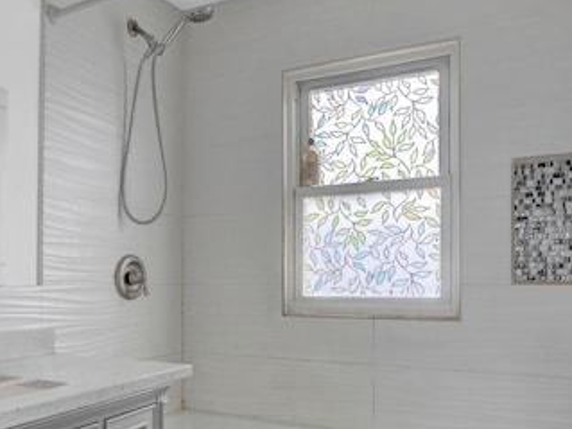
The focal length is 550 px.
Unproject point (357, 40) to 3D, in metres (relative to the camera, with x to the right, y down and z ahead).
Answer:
(0.31, -0.76, 2.58)

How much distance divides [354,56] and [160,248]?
4.11 ft

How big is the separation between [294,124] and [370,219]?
1.94 feet

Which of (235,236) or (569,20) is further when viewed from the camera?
(235,236)

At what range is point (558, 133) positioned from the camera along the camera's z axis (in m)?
2.20

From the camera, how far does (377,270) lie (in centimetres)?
246

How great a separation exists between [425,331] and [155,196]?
1.38 meters

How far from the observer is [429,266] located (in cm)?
238

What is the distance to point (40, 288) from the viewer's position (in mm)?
1923

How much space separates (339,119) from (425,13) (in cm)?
55

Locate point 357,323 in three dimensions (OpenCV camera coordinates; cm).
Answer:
(32, 49, 242)

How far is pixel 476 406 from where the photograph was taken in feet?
7.18

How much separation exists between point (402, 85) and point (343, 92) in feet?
0.88

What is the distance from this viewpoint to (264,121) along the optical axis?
2.70 m

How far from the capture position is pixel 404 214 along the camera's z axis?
2.45 metres

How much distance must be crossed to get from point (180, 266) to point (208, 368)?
1.77 ft

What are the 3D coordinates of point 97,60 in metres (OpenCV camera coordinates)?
(-0.78, -0.63, 2.32)

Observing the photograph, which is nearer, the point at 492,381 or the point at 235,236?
the point at 492,381

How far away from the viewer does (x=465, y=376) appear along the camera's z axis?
2222 mm

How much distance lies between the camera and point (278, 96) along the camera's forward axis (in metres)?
2.69
